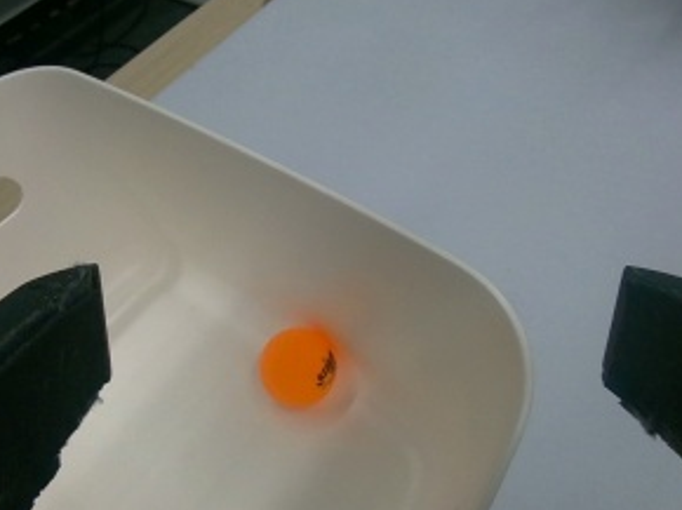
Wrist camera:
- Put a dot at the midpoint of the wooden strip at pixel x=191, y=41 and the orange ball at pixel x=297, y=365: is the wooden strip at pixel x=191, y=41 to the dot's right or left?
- Left
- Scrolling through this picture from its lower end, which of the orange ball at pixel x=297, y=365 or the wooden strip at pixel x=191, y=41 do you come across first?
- The orange ball
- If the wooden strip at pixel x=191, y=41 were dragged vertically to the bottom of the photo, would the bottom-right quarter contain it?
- No
